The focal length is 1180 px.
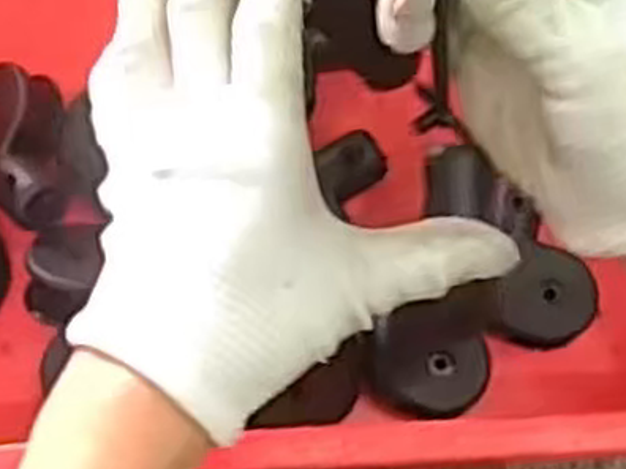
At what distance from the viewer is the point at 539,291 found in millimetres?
470

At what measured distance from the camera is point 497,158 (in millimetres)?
375

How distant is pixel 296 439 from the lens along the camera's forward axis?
0.42 metres

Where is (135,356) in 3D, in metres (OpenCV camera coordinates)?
(-0.050, 0.034, 0.338)

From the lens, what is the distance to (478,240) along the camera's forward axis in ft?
1.19

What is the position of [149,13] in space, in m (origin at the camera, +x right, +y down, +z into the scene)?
(-0.052, -0.070, 0.371)

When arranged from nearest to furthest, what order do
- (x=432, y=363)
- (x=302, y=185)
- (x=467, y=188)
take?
(x=302, y=185)
(x=467, y=188)
(x=432, y=363)

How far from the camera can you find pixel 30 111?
0.48 m

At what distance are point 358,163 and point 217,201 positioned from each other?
15.4cm

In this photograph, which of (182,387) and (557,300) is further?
(557,300)

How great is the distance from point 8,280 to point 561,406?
0.750 feet

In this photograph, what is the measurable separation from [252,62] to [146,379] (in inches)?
3.78

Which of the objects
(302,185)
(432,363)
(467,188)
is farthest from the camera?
(432,363)

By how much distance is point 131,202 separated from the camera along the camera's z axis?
1.177ft

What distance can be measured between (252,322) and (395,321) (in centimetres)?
13.4

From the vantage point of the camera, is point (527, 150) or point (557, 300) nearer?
point (527, 150)

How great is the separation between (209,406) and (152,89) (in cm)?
9.8

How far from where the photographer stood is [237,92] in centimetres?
34.6

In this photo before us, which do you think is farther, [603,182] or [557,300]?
[557,300]

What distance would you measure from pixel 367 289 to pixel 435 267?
0.89 inches

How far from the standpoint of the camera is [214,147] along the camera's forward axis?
34.5 cm

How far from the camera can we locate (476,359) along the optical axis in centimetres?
46.7

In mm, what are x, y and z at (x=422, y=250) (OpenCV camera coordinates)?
(33, 5, 359)
